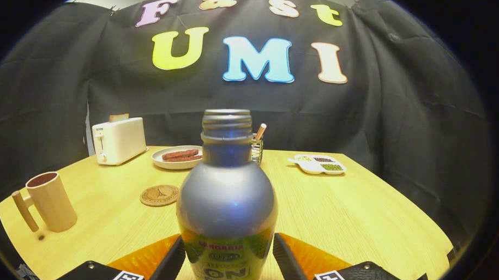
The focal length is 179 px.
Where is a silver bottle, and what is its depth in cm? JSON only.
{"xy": [226, 203], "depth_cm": 8.5}
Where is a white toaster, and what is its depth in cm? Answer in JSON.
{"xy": [118, 139], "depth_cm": 52.5}
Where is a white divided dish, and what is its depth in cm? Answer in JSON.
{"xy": [317, 164], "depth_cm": 49.3}
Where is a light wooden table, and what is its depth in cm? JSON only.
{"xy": [357, 220], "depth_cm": 24.7}
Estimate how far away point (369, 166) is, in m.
0.66
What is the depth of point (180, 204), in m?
0.10
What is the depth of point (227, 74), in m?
0.71
